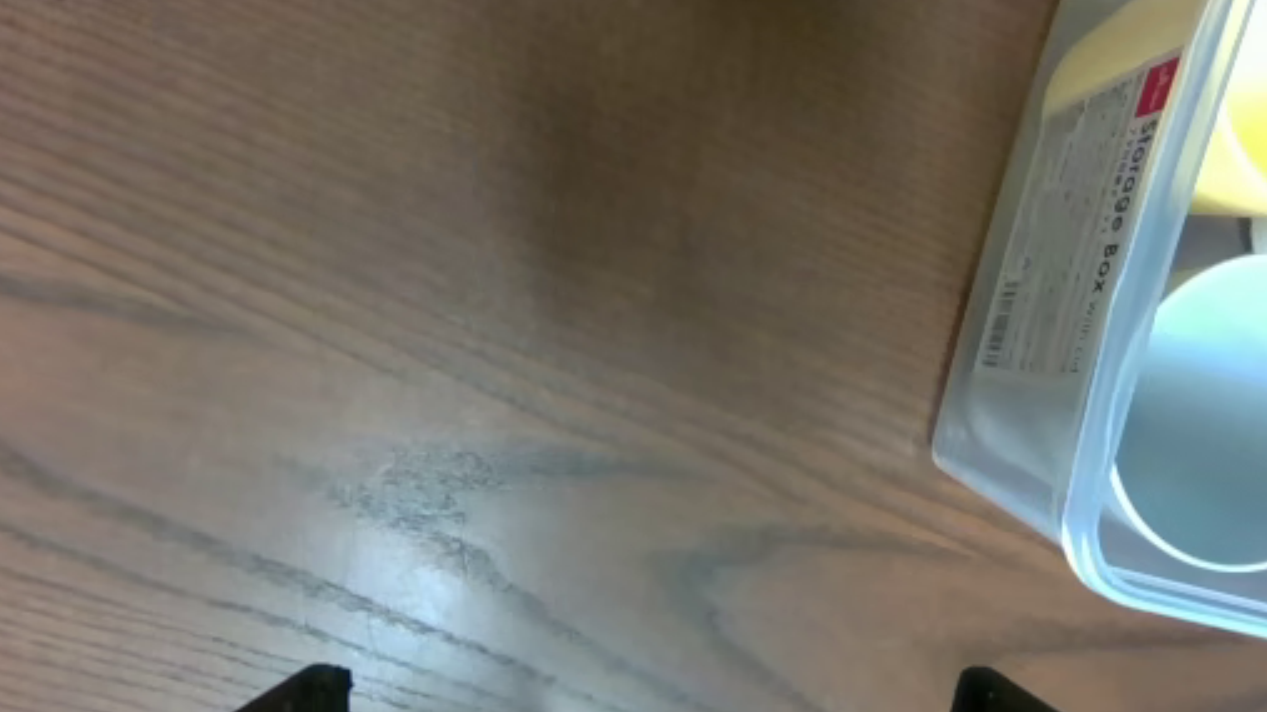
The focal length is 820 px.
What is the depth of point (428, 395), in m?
0.256
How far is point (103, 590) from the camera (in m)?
0.254
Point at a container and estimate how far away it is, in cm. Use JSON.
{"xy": [1095, 233], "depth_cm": 19.1}
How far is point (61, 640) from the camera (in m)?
0.255
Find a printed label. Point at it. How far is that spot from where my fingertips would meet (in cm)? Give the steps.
Where the fingertips would meet: pixel (630, 711), depth ≈ 9.5 cm
Printed label: pixel (1095, 143), depth ≈ 20.2 cm
Ahead = object depth - fingertip depth = 20.2 - 9.5 = 10.7 cm
Right of the fingertips ≈ 11.6 cm
Down from the fingertips ≈ -10.4 cm
Straight-line distance = sqrt(ahead^2 + right^2 + down^2) = sqrt(10.7^2 + 11.6^2 + (-10.4)^2) = 18.9 cm
